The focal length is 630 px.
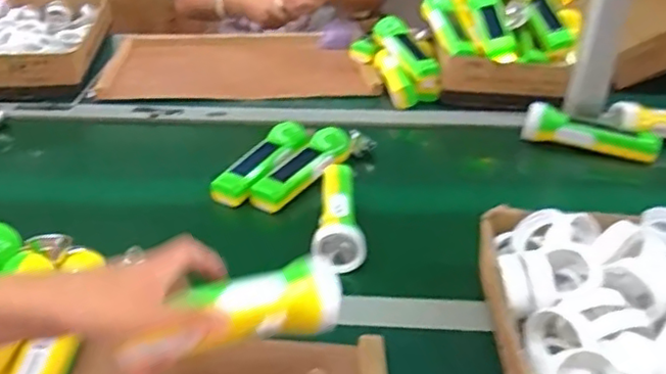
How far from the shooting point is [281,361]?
1.849 ft

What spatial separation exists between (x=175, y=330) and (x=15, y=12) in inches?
41.18

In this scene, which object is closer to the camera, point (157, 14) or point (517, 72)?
point (517, 72)

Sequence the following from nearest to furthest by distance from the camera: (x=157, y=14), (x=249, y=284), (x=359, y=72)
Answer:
(x=249, y=284)
(x=359, y=72)
(x=157, y=14)

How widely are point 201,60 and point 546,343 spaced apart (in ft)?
2.768

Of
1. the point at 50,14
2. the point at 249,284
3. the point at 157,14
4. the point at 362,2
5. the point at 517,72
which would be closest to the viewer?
the point at 249,284

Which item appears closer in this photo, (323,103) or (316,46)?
(323,103)

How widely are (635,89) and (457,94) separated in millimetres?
334

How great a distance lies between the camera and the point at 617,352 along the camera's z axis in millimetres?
497

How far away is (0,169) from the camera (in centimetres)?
96.4

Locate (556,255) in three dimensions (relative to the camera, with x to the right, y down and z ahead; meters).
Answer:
(0.183, 0.057, 0.559)

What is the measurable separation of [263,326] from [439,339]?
0.199 m

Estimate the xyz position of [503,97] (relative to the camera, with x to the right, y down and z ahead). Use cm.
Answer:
(26.1, -14.1, 103.6)

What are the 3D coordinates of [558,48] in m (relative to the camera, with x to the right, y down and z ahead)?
(0.344, -0.216, 1.036)

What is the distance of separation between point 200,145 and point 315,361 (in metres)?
0.534

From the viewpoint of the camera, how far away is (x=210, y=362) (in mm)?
560

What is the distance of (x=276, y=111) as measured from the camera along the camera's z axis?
1.011 meters

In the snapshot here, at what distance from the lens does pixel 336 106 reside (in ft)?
3.409

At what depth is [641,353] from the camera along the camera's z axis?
487mm

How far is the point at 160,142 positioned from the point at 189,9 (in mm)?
717

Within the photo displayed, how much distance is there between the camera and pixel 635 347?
49.1 cm

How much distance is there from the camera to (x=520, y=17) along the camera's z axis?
1089 millimetres
